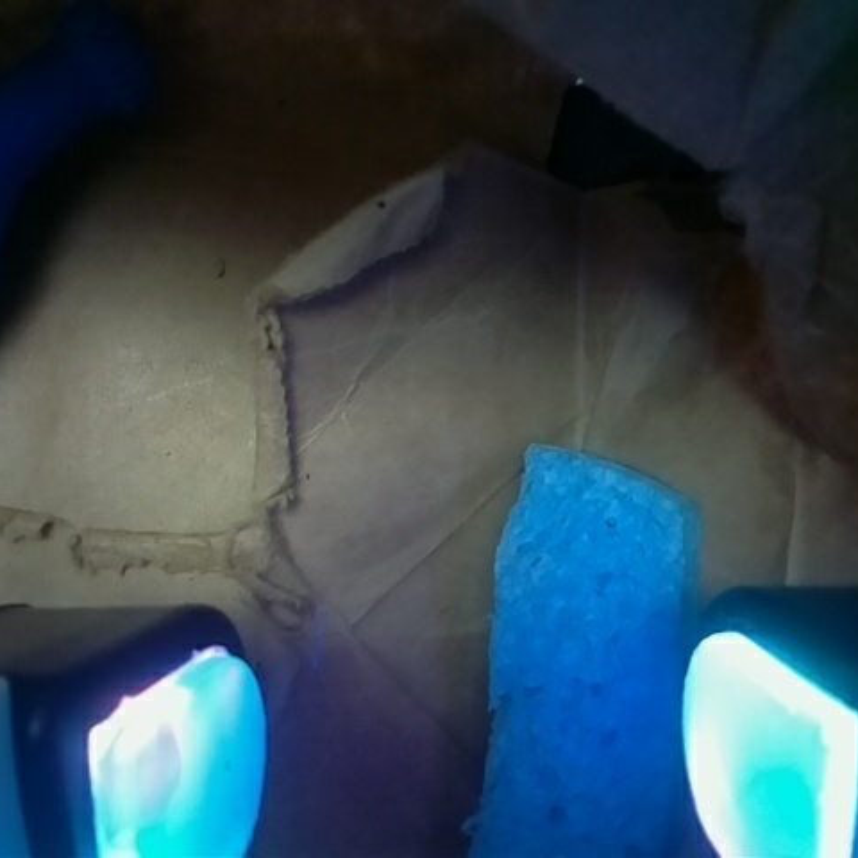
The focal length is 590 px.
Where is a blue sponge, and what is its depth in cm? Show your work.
Location: (563, 796)
Opposite edges: (490, 650), (684, 671)
Apparent size = √((684 − 490)² + (671 − 650)²) = 195 px
Real size ≈ 2.6 cm
Distance = focal length × real size / apparent size = 590 × 2.6 / 195 = 7.9 cm
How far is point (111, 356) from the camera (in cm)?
8.7
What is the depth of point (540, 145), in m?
0.099
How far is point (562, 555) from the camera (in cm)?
8.2
